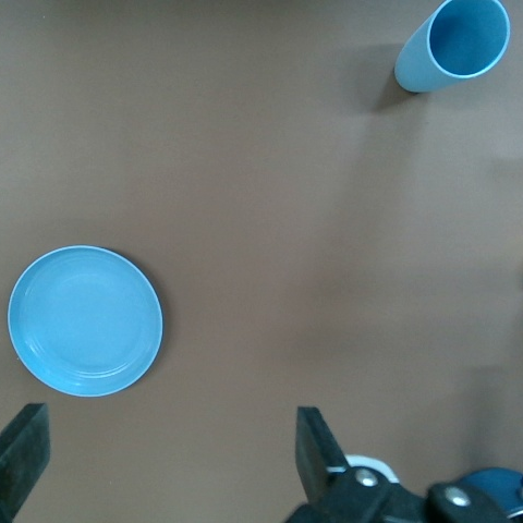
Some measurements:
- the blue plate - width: 8 inches.
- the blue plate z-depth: 22 inches.
